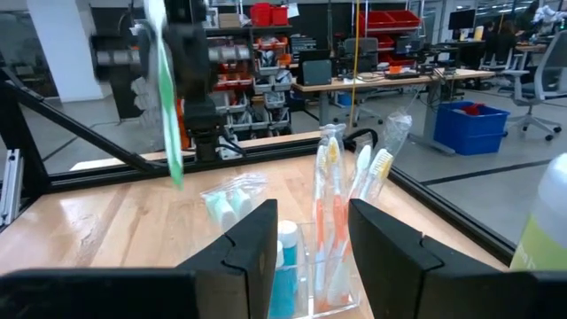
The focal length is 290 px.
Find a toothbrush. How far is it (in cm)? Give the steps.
Position in the image: (322, 151)
Opposite edges: (318, 298), (320, 145)
Apparent size = √((320 - 318)² + (298 - 145)²) = 153 px
Physical size ≈ 17.3 cm
Distance = focal length × physical size / apparent size = 290 × 17.3 / 153 = 32.8 cm
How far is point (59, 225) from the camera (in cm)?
49.8
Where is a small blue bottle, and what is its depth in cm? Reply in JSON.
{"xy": [282, 300], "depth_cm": 29.7}
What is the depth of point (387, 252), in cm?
7.4
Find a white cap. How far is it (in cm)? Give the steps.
Position in the image: (288, 235)
Opposite edges: (288, 221), (288, 247)
Apparent size = 247 - 221 = 26 px
Physical size ≈ 2.8 cm
Distance = focal length × physical size / apparent size = 290 × 2.8 / 26 = 31.2 cm
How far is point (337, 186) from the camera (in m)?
0.329
